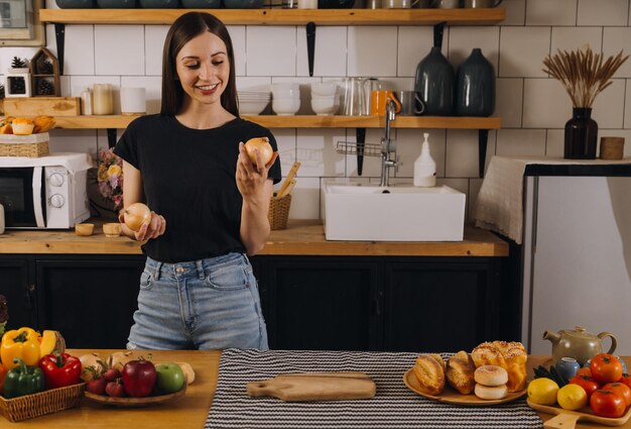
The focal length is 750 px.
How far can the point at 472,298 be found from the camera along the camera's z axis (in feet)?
10.4

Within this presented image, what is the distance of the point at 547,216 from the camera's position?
301 centimetres

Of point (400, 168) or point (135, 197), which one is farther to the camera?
point (400, 168)

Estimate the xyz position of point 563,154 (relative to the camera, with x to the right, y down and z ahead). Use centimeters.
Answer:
(110, -26, 334)

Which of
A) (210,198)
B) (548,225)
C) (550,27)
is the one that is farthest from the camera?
(550,27)

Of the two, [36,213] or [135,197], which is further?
[36,213]

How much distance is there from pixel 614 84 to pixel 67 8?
2609mm

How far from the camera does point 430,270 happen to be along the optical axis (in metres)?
3.12

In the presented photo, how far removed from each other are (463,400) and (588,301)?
5.75 ft

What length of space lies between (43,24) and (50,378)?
262cm

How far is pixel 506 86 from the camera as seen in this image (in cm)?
364

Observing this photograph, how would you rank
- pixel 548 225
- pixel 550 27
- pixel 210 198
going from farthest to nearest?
pixel 550 27
pixel 548 225
pixel 210 198

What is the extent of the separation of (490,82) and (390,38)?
53cm

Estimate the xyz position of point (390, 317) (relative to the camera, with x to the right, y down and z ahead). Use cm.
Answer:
(31, 43, 315)

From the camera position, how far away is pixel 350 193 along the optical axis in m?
3.17

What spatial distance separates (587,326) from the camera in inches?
121

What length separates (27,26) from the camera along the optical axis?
3.56 meters

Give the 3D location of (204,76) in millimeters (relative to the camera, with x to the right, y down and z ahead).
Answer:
(-280, -348, 1896)

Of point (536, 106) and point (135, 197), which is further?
point (536, 106)

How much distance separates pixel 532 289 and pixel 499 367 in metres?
1.60

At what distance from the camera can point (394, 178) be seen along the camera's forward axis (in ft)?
12.1

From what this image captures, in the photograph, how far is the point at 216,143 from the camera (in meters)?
1.96

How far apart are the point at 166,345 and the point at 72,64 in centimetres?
216
